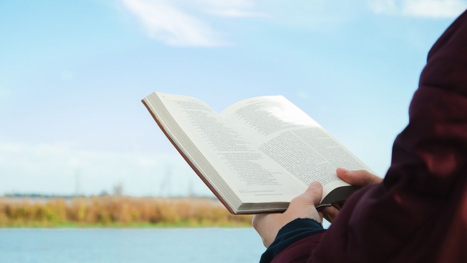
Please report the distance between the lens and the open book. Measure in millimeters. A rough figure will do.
752 millimeters
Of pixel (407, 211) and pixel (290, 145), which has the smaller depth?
pixel (407, 211)
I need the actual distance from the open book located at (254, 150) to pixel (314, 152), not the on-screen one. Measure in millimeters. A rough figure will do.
72 millimeters
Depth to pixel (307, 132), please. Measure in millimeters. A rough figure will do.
808 millimeters
